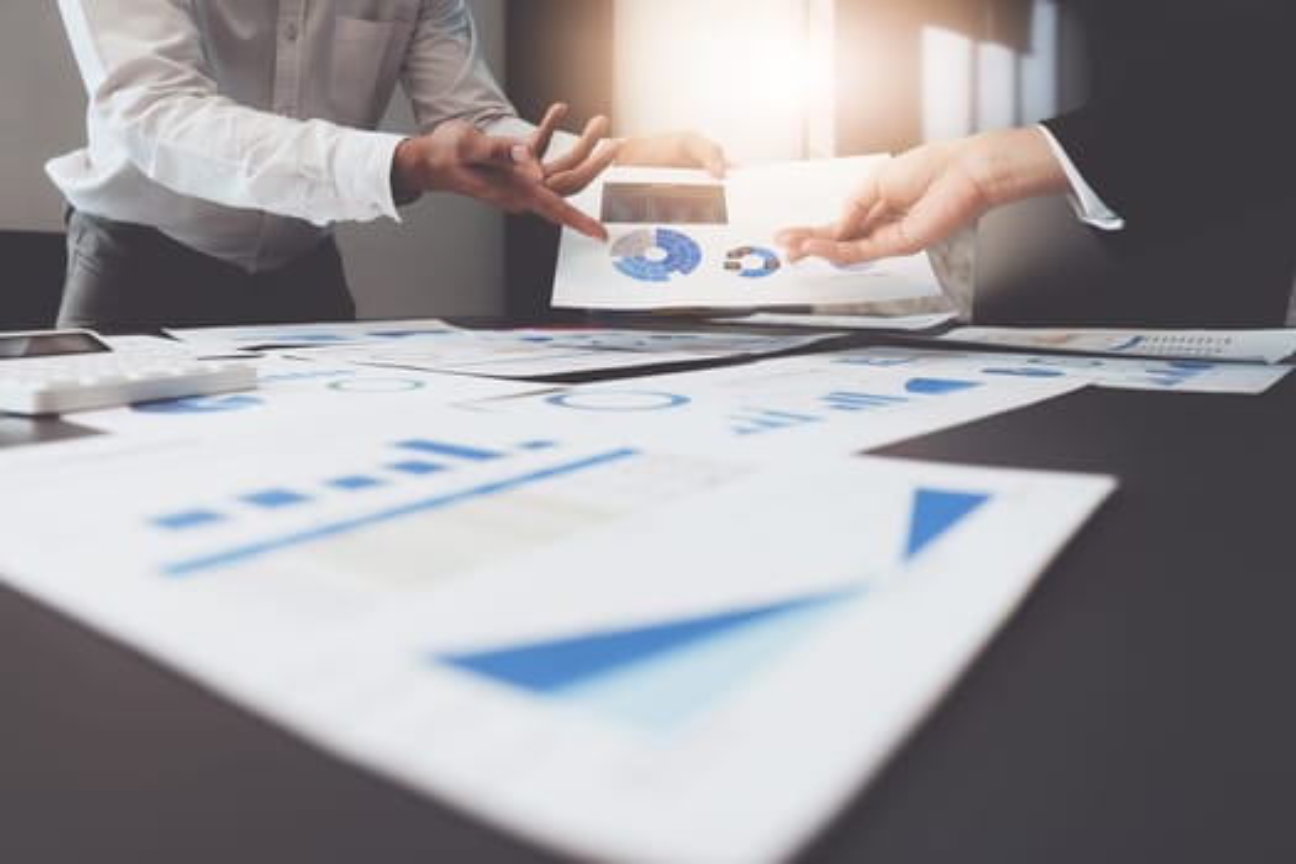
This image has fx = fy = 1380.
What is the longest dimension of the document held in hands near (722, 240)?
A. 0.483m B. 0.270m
B

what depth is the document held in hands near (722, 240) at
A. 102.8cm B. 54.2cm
A

